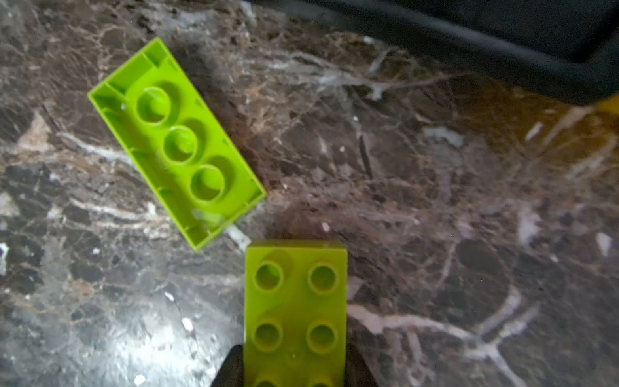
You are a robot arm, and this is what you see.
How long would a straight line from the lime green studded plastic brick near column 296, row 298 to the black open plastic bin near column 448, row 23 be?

84 millimetres

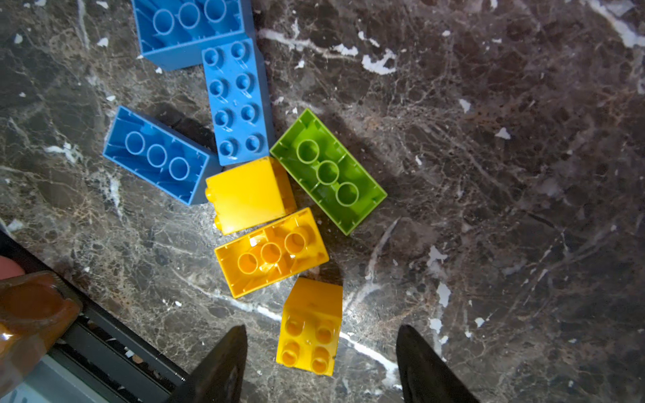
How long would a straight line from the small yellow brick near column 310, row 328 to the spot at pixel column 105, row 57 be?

219 millimetres

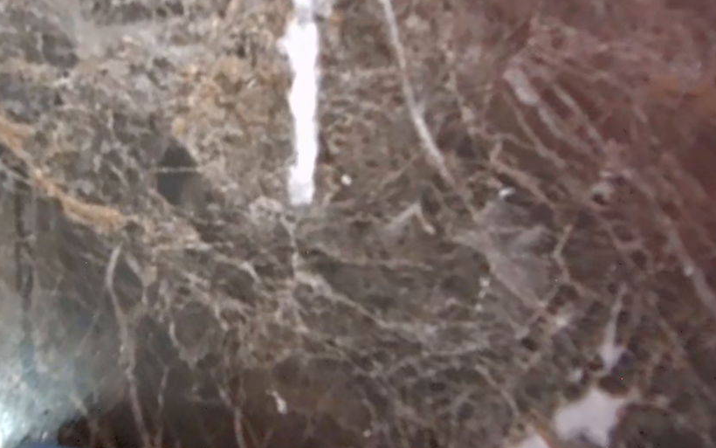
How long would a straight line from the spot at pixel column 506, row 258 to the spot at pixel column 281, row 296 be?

39 millimetres

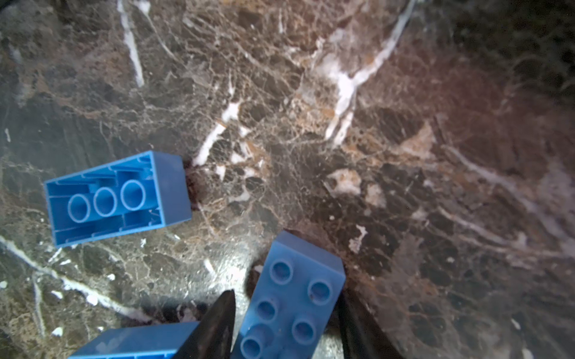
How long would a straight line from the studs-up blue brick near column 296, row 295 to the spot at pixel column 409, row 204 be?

62 millimetres

